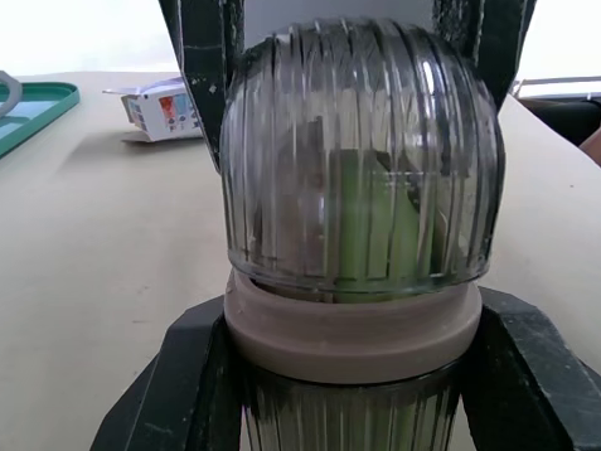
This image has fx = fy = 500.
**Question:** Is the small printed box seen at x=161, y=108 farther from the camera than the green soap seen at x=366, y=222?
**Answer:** Yes.

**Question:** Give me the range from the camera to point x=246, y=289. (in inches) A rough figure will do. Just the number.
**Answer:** 3

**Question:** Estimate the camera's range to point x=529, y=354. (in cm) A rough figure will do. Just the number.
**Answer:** 6

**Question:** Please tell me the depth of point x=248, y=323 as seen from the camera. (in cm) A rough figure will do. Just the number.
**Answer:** 7

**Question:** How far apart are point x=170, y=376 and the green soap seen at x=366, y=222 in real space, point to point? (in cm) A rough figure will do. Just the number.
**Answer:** 3

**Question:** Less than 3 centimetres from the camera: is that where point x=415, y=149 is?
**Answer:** No.

